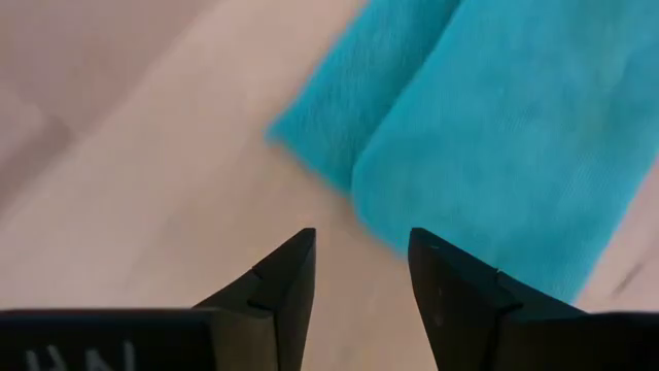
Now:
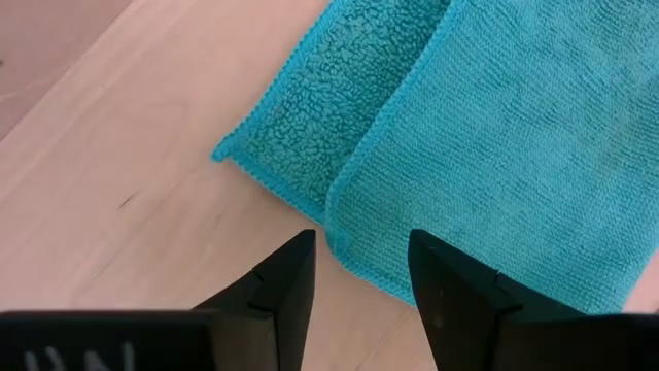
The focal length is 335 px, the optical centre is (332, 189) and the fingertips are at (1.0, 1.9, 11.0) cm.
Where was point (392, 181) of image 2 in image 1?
[405, 162]
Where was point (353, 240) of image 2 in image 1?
[374, 208]
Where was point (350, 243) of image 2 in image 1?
[371, 211]
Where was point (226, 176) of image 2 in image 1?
[274, 152]
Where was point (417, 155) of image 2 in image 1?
[425, 139]
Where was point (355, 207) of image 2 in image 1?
[375, 181]
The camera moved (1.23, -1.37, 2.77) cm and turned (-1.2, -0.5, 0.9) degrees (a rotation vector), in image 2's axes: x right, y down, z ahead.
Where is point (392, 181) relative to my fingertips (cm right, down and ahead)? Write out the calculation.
Match in image 1: (405, 162)
Lens distortion: small
Corrected for the turn = (405, 162) rotated by (1.2, 0.5, -0.9) degrees = (408, 154)
Shift in y = 154 - 181 = -27 px
Pixels from centre = 154 - 189 = -35 px
Depth = (focal length × move down - pixels from centre × move ahead) / shift = (335 × (-1.37) - (-35) × 2.77) / (-27) = (-458.95 - (-96.95)) / (-27) = -362 / (-27) = 13.4 cm
Right of the camera = (x - centre x) × depth / focal length = (392 - 332) × 13.4 / 335 = 2.4 cm
Down from the camera = (y - centre y) × depth / focal length = (181 - 189) × 13.4 / 335 = -0.3 cm
Offset = (right, down, depth) - fingertips = (2.4, -0.3, 13.4) - (1.0, 1.9, 11.0) = (1.4, -2.2, 2.4) cm
Is that point where the fingertips would close? no
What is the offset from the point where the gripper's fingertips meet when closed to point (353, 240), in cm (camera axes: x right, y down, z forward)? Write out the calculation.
Match in image 1: (374, 208)
Lens distortion: small
Corrected for the turn = (374, 208) rotated by (1.2, 0.5, -0.9) degrees = (377, 200)
Shift in y = 200 - 240 = -40 px
Pixels from centre = 200 - 189 = 11 px
Depth = (focal length × move down - pixels from centre × move ahead) / shift = (335 × (-1.37) - 11 × 2.77) / (-40) = (-458.95 - 30.47) / (-40) = -489.42 / (-40) = 12.2 cm
Right of the camera = (x - centre x) × depth / focal length = (353 - 332) × 12.2 / 335 = 0.8 cm
Down from the camera = (y - centre y) × depth / focal length = (240 - 189) × 12.2 / 335 = 1.9 cm
Offset = (right, down, depth) - fingertips = (0.8, 1.9, 12.2) - (1.0, 1.9, 11.0) = (-0.2, 0.0, 1.2) cm
Is that point where the fingertips would close? maybe
